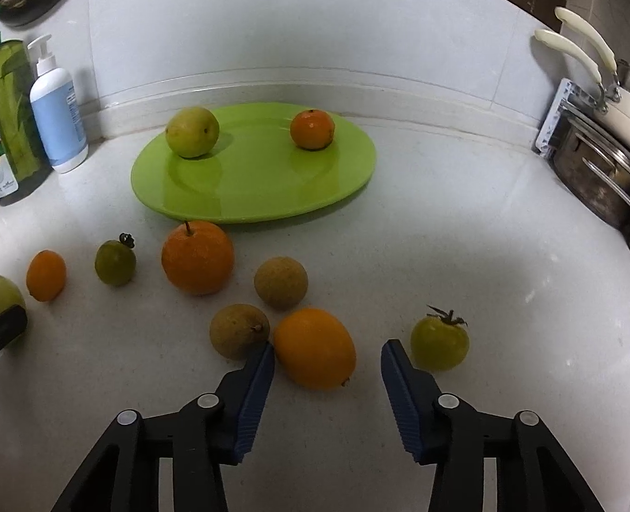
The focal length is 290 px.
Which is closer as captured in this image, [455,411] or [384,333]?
[455,411]

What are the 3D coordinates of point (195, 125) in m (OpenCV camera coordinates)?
(-0.105, -0.116, 0.218)

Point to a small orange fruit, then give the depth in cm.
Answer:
(315,348), 11.0 cm

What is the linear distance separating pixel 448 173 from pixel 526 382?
22.1 centimetres

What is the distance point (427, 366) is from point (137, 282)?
0.174 meters

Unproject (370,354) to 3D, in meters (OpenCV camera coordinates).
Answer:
(0.028, 0.050, 0.138)

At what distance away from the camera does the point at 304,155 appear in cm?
25.4

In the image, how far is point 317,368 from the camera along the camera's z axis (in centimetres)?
10.8

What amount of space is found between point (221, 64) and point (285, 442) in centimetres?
38.2

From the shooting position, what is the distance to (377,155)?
10.99 inches

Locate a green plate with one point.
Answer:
(254,192)

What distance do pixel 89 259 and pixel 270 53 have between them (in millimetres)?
300

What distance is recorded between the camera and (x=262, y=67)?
0.300m

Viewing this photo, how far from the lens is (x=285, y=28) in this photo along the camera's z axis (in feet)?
0.864

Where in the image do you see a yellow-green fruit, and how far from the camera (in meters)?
[192,131], 0.219 meters

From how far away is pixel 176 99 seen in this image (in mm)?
295

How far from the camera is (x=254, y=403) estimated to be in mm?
82

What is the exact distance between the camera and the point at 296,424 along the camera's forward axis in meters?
0.112

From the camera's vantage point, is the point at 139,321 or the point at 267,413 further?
the point at 139,321

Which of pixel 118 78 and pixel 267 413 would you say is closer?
pixel 267 413
